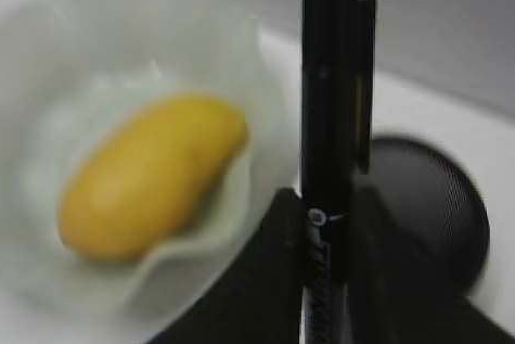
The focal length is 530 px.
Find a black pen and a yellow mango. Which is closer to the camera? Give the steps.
Black pen: pixel (337, 14), depth ≈ 8.8 cm
Yellow mango: pixel (138, 191), depth ≈ 29.9 cm
Comparison: 8.8 < 29.9
Answer: black pen
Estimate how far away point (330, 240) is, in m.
0.103
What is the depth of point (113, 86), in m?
0.391
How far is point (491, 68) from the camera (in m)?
0.332
